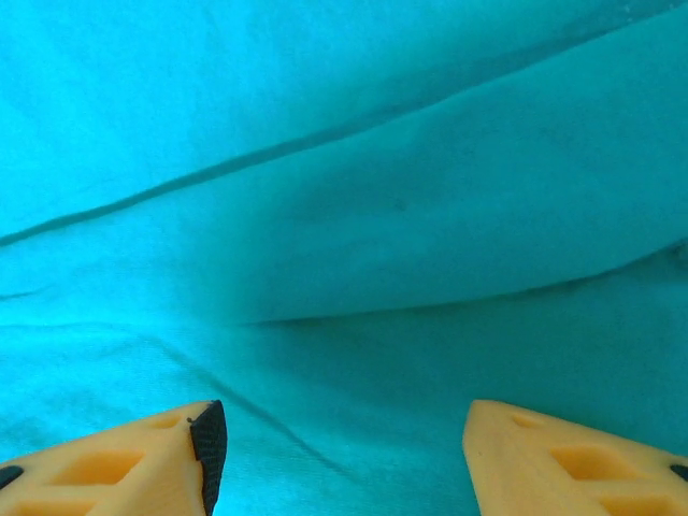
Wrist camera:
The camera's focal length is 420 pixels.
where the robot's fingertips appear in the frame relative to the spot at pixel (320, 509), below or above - above
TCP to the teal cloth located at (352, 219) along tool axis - 2.9 cm
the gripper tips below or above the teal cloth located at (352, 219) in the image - below
